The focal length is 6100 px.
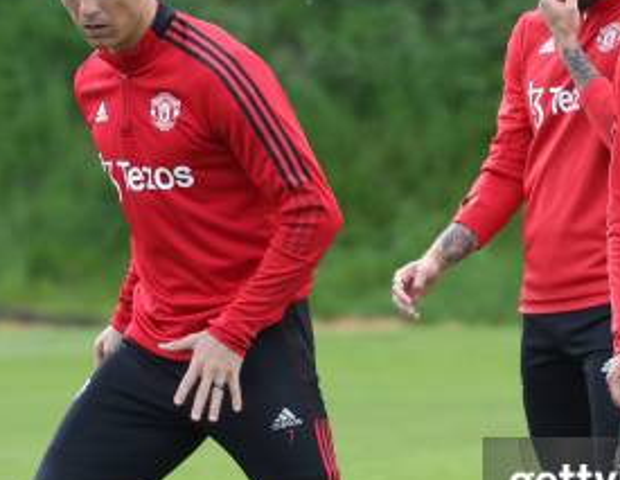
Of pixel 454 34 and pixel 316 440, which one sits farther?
pixel 454 34

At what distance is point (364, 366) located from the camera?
56.2m

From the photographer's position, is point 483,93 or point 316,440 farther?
point 483,93

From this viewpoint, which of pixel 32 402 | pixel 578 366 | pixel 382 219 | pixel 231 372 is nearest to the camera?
pixel 231 372

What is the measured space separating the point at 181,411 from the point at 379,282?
5568 cm

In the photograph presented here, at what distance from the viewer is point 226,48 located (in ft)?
50.2

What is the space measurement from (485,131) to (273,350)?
6127 cm

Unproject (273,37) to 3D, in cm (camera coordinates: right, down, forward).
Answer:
(-47, -265, 7955)

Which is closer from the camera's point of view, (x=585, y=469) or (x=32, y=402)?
(x=585, y=469)

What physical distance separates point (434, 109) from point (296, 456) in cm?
6238

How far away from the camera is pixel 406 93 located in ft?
256

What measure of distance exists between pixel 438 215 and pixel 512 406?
27.8 meters

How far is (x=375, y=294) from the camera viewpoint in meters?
70.6

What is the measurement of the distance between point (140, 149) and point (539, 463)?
10.1 feet

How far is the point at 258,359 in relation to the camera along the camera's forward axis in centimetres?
1534

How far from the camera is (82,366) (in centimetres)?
5576

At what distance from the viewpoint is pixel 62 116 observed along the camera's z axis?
77.7 meters

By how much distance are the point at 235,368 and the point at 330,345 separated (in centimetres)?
4617

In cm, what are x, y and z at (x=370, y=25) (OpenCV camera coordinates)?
(79, -277, 7886)

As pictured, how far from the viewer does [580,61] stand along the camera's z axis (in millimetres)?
17034

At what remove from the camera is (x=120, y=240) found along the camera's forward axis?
74278mm

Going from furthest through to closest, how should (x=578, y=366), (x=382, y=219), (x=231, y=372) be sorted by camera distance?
(x=382, y=219), (x=578, y=366), (x=231, y=372)

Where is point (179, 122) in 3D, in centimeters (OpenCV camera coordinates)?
(-33, -29, 1523)
